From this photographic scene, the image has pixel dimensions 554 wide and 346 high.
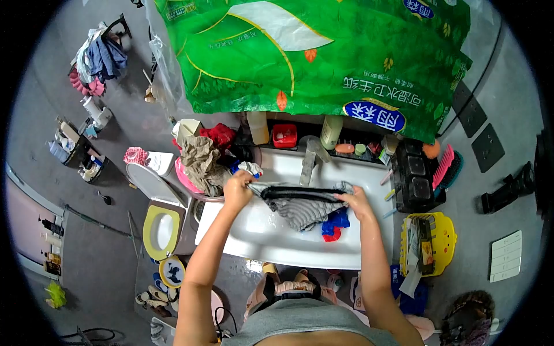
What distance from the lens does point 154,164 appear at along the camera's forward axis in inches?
35.00

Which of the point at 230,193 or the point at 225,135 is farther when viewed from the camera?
the point at 225,135

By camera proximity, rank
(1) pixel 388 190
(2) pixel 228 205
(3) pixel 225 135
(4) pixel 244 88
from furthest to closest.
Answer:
(1) pixel 388 190 → (3) pixel 225 135 → (2) pixel 228 205 → (4) pixel 244 88

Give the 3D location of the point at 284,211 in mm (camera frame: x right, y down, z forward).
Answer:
(28, 140, 664)

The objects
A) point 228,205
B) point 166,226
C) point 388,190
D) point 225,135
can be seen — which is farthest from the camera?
point 166,226

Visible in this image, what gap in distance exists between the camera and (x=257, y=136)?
61.4 cm

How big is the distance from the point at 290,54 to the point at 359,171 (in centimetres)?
64.3

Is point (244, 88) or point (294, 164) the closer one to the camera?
point (244, 88)

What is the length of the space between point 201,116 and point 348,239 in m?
0.922

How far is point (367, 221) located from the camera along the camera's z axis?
1.358 feet

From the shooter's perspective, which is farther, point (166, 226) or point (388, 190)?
point (166, 226)

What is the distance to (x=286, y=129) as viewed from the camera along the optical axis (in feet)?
2.249

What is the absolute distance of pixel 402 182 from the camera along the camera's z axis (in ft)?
1.438

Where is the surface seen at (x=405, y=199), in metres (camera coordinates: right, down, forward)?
(0.370, 0.071, 0.408)

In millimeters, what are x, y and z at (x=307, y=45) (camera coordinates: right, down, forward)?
(57, -244, 267)

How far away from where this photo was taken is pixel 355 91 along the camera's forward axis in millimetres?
338

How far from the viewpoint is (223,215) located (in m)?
0.403

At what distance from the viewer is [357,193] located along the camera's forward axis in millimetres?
451

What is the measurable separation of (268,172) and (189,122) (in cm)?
45.5

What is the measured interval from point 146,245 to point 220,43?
136.8 cm

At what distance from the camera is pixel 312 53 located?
28.1cm

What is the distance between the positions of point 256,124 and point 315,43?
358 mm

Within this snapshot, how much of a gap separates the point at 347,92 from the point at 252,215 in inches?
25.81
